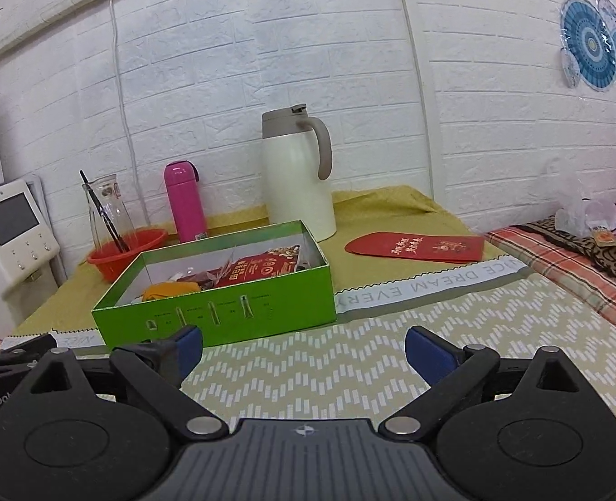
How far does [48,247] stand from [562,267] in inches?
44.97

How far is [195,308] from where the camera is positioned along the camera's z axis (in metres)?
0.34

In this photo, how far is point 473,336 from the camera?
11.82 inches

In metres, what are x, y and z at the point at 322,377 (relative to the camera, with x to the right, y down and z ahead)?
(0.014, 0.115, 0.293)

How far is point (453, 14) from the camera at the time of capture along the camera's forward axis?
0.61 m

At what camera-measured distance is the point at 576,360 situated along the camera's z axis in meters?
0.22

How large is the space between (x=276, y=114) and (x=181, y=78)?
0.840 feet

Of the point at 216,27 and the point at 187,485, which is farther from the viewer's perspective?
the point at 216,27

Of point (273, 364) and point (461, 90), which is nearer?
point (273, 364)

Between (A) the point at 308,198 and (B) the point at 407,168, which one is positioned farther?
(B) the point at 407,168

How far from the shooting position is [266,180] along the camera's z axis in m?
0.64

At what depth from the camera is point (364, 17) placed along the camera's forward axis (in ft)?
2.02

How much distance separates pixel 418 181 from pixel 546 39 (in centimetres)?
60.8

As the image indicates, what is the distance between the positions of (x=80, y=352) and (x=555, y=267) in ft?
2.65

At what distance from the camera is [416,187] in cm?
75.6

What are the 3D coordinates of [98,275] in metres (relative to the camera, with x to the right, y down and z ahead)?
(-0.470, 0.057, 0.655)

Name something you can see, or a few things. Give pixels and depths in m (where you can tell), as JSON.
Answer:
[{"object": "red packet", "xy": [259, 269]}, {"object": "red envelope", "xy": [416, 247], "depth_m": 0.532}]

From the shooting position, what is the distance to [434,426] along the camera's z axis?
5.6 cm
